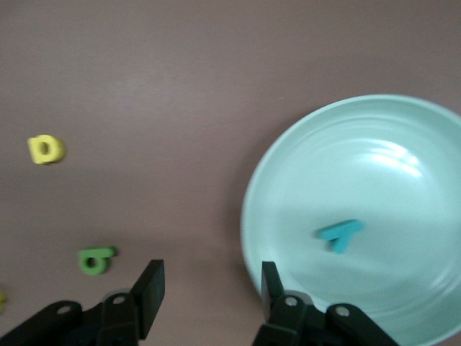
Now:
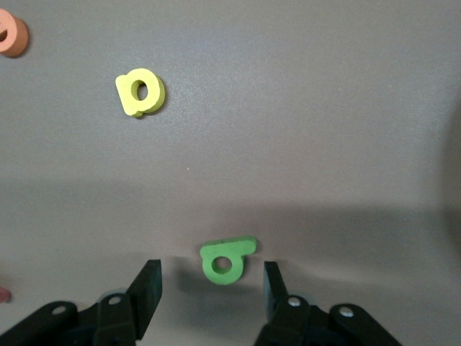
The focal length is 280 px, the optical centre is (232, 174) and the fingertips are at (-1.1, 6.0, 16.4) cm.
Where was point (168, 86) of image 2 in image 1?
[68, 144]
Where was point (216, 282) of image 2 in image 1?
[86, 273]
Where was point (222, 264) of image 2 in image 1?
[91, 262]
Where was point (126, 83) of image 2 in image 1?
[34, 143]
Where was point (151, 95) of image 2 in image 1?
[52, 152]
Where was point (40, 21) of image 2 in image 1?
out of view
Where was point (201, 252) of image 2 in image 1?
[76, 254]
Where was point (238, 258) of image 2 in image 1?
[102, 259]
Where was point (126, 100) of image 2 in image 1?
[34, 154]
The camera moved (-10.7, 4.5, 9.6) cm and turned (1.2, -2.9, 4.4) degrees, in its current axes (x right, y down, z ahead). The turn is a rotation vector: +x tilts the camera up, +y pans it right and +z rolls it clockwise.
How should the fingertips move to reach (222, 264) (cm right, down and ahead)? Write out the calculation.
Same point in image 1: (91, 262)
Lens distortion: small
Without the rotation = (91, 262) rotated by (-1.2, 2.9, -4.4) degrees = (115, 276)
Disparity in x = 115 - 222 = -107 px
Pixels from centre = 115 - 232 = -117 px
Depth = (focal length · move right - pixels from centre · move ahead) / disparity = (280 · (-10.7) - (-117) · 9.6) / (-107) = (-2996 - (-1123.2)) / (-107) = -1872.8 / (-107) = 17.5 cm
Right of the camera = (x - centre x) · depth / focal length = (222 - 232) · 17.5 / 280 = -0.6 cm
Down from the camera = (y - centre y) · depth / focal length = (264 - 174) · 17.5 / 280 = 5.6 cm
Offset = (right, down, depth) - fingertips = (-0.6, 5.6, 17.5) - (-1.1, 6.0, 16.4) = (0.5, -0.4, 1.1) cm
Would closing now pinch that exact spot? maybe
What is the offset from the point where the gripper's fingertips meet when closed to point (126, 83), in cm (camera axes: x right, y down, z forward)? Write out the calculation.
Same point in image 1: (34, 143)
Lens distortion: small
Without the rotation = (34, 143) rotated by (-1.2, 2.9, -4.4) degrees = (53, 164)
Disparity in y = 164 - 83 = 81 px
Pixels from centre = 164 - 174 = -10 px
Depth = (focal length · move down - pixels from centre · move ahead) / disparity = (280 · 4.5 - (-10) · 9.6) / 81 = (1260 - (-96)) / 81 = 1356 / 81 = 16.7 cm
Right of the camera = (x - centre x) · depth / focal length = (126 - 232) · 16.7 / 280 = -6.3 cm
Down from the camera = (y - centre y) · depth / focal length = (83 - 174) · 16.7 / 280 = -5.4 cm
Offset = (right, down, depth) - fingertips = (-6.3, -5.4, 16.7) - (-1.1, 6.0, 16.4) = (-5.2, -11.4, 0.3) cm
Would closing now pinch that exact spot? no
